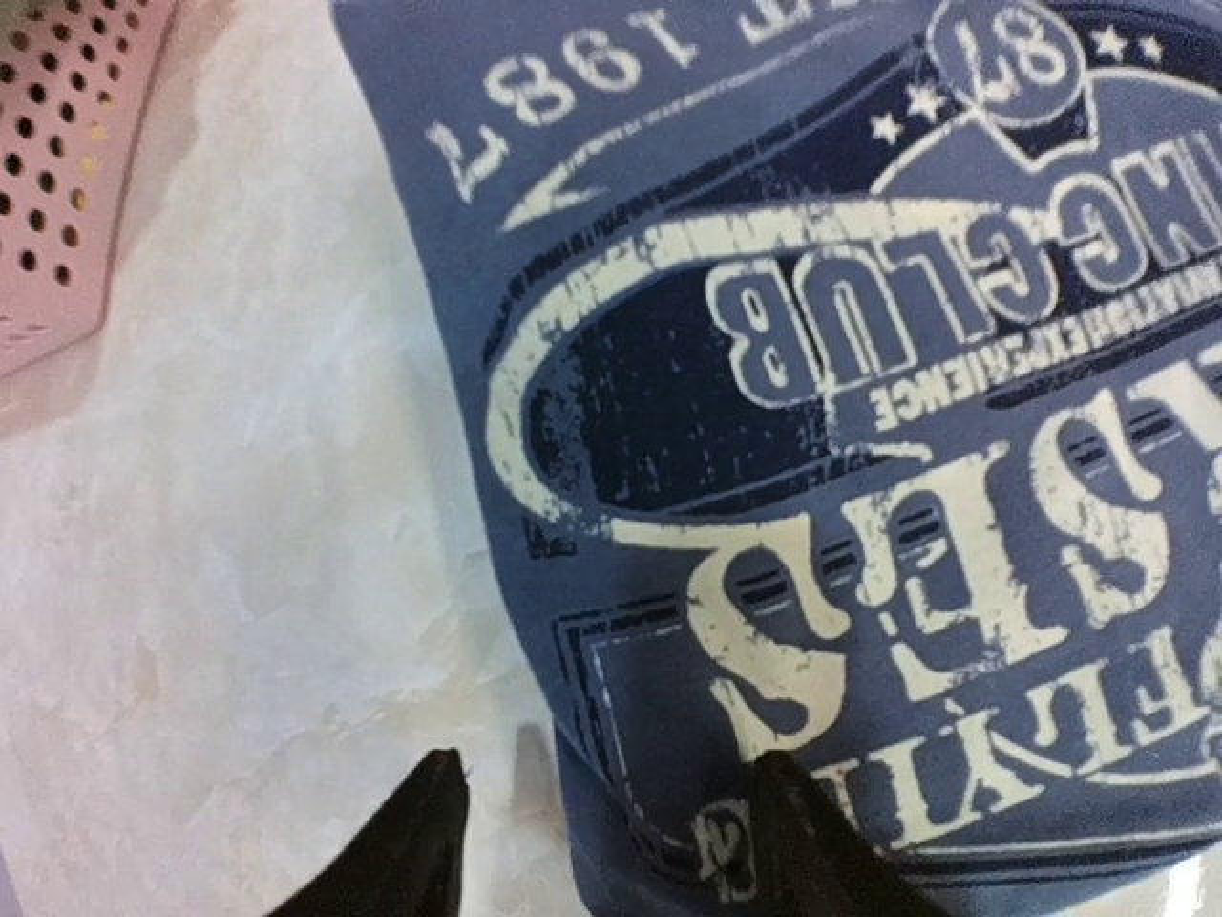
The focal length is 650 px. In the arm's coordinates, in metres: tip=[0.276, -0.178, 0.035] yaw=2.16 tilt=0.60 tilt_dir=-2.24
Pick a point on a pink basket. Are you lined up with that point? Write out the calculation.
Pink basket: at (73, 142)
Spot straight below the gripper: (612, 778)
Offset right in the picture ~ -0.194 m
Offset up in the picture ~ 0.168 m
Picture right, in the arm's axes = (cos(yaw), sin(yaw)) = (cos(2.16), sin(2.16)) = (-0.556, 0.831)
Picture up, in the arm's axes = (-sin(yaw), cos(yaw)) = (-0.831, -0.556)
Move = offset right * picture right + offset up * picture up = -0.194 * (-0.556, 0.831) + 0.168 * (-0.831, -0.556) = (-0.032, -0.255) m
New position = tip + move = (0.276, -0.178) + (-0.032, -0.255) = (0.244, -0.433) m
Distance to move = sqrt((-0.032)**2 + (-0.255)**2) = 0.257 m
Lined up (within 0.02 m)? 0.257 >= 0.02, so no
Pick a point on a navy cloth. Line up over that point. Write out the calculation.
Navy cloth: at (829, 295)
Spot straight below the gripper: (612, 778)
Offset right in the picture ~ 0.037 m
Offset up in the picture ~ 0.080 m
Picture right, in the arm's axes = (cos(yaw), sin(yaw)) = (cos(2.16), sin(2.16)) = (-0.556, 0.831)
Picture up, in the arm's axes = (-sin(yaw), cos(yaw)) = (-0.831, -0.556)
Move = offset right * picture right + offset up * picture up = 0.037 * (-0.556, 0.831) + 0.080 * (-0.831, -0.556) = (-0.087, -0.014) m
New position = tip + move = (0.276, -0.178) + (-0.087, -0.014) = (0.189, -0.192) m
Distance to move = sqrt((-0.087)**2 + (-0.014)**2) = 0.088 m
Lined up before the move (within 0.02 m)? 0.088 >= 0.02, so no
